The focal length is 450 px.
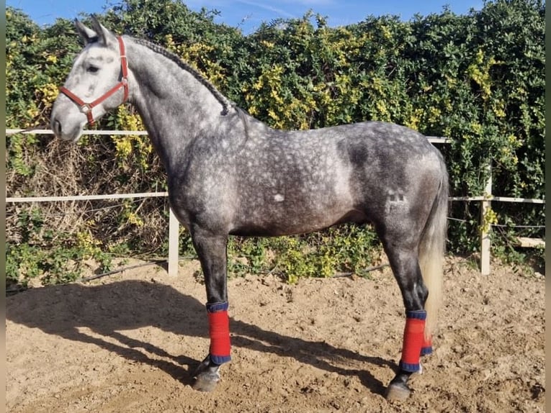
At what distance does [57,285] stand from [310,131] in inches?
141

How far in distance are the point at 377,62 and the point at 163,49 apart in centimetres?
349

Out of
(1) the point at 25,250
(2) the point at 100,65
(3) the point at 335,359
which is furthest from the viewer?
(1) the point at 25,250

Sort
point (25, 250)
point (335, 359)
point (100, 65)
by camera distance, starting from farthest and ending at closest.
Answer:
1. point (25, 250)
2. point (335, 359)
3. point (100, 65)

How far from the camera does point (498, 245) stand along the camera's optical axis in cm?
587

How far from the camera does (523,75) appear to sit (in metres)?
5.56

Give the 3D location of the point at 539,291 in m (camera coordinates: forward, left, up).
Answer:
(5.10, -2.97, -0.95)

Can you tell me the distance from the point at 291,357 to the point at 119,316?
6.36 feet

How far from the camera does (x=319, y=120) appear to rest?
5946 mm

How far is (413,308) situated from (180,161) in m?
1.84

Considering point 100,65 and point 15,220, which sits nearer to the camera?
point 100,65

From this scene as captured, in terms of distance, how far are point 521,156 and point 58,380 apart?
565 cm

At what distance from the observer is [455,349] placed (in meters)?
3.73

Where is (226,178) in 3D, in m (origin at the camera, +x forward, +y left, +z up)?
(2.97, 0.32, 0.18)

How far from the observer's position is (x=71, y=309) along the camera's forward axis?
4.63 meters

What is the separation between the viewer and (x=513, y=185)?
5811mm

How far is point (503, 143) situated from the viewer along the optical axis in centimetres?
544

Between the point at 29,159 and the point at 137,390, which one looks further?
the point at 29,159

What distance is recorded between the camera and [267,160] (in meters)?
3.02

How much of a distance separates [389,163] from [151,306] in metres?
3.08

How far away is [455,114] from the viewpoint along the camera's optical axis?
18.5ft

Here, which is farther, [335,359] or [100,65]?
[335,359]

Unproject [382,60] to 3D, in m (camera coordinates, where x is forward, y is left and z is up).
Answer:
(5.81, -1.36, 1.87)
